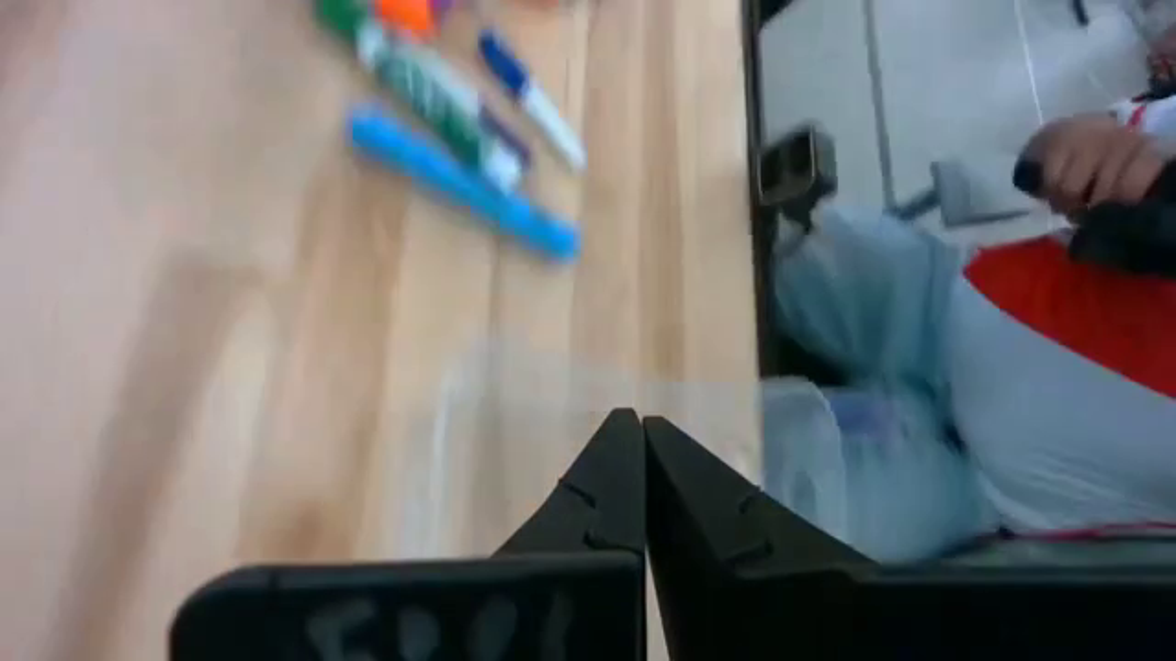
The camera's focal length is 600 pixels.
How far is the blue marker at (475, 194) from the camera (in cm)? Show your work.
Physical span ≈ 12.0 cm
Opposite edges: (350, 118), (576, 255)
Apparent span = sqrt((576 - 350)^2 + (255 - 118)^2) = 264 px
Distance from the camera = focal length * physical span / apparent span = 600 * 12.0 / 264 = 27.3 cm
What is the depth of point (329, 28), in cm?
27.2
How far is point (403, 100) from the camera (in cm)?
28.5
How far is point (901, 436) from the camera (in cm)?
71.8
